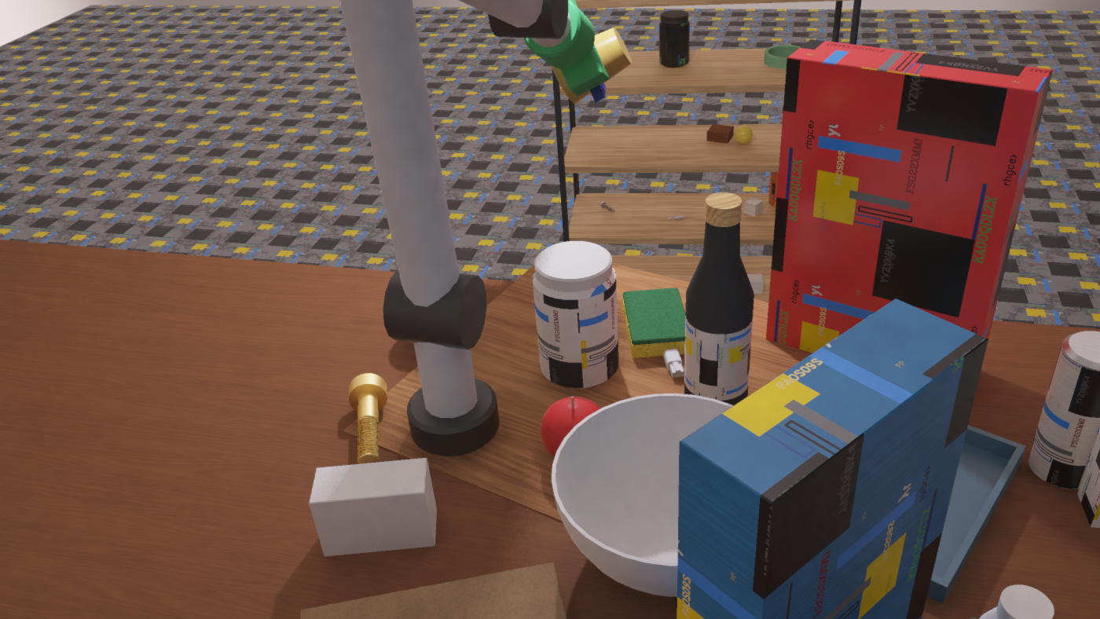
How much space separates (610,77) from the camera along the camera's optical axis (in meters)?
1.24

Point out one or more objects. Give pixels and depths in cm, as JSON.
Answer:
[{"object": "bottle", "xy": [719, 309], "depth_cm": 80.4}, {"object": "plug", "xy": [673, 362], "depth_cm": 95.7}]

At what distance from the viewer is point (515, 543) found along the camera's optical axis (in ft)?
2.58

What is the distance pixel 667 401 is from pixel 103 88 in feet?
15.38

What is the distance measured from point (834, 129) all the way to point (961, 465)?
31.9 cm

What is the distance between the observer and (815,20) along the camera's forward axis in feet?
15.81

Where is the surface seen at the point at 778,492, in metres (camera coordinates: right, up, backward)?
(0.107, -0.086, -0.435)

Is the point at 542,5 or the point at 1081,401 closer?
the point at 1081,401

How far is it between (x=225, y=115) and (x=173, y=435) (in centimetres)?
363.2

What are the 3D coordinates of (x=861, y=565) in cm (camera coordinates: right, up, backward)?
(18.0, -14.8, -53.7)

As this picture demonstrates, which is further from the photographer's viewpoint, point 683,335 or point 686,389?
point 683,335

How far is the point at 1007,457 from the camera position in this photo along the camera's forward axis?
0.82 meters

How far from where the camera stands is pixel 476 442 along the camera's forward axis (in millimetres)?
874

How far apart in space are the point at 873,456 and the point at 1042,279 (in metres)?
2.55

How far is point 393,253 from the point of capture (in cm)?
308.3

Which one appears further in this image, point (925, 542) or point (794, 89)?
point (794, 89)

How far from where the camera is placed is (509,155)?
3.67 meters

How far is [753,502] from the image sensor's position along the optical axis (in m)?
0.44
